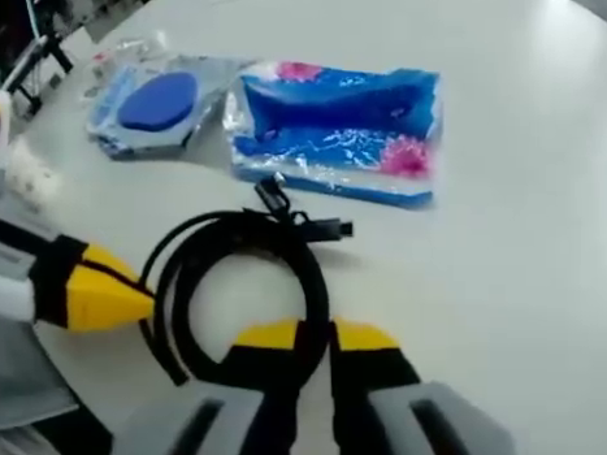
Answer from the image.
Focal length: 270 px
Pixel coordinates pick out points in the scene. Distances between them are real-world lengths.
straight-line distance pixel (499,385) to pixel (116,285):
20.0 centimetres
pixel (116,285) range from camera:
10.8 centimetres
farther from lens, pixel (434,86) or pixel (437,147):
pixel (437,147)
Distance (pixel (307,59), pixel (437,147)):
15.0 centimetres
d(pixel (269,306), pixel (373,12)):
33.5 centimetres
